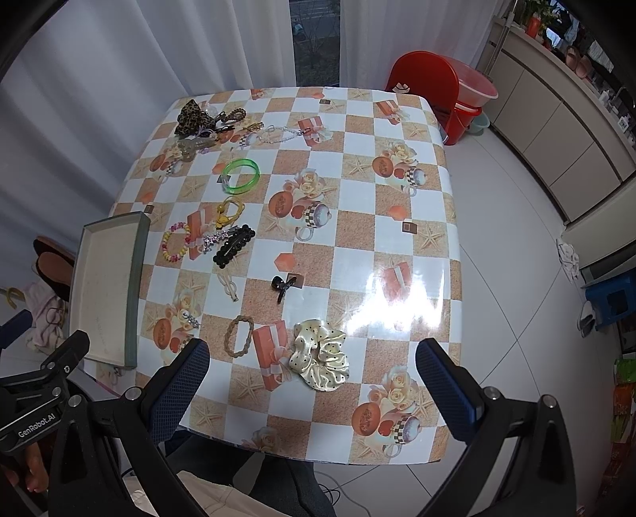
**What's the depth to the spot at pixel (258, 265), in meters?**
0.376 meters

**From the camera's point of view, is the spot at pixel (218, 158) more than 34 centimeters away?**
yes

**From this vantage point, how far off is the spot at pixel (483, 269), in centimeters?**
91.7 centimeters

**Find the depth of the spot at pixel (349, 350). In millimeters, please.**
333 millimeters

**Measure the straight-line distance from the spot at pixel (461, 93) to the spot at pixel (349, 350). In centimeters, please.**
119.9 centimeters

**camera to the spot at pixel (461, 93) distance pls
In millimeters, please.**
739 millimeters

